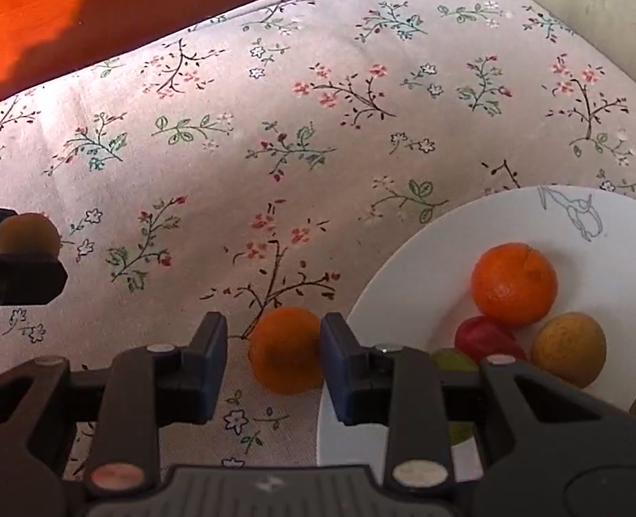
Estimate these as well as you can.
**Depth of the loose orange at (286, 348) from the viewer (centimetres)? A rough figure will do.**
16 cm

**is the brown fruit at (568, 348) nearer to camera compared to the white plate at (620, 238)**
Yes

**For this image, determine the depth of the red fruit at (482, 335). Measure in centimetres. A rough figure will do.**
17 cm

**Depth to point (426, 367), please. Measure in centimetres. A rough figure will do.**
9 cm

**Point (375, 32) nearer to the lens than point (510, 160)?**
No

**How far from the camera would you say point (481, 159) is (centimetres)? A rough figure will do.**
24 cm

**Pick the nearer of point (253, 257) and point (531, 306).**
Point (531, 306)

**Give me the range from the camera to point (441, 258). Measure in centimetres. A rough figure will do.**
20 cm

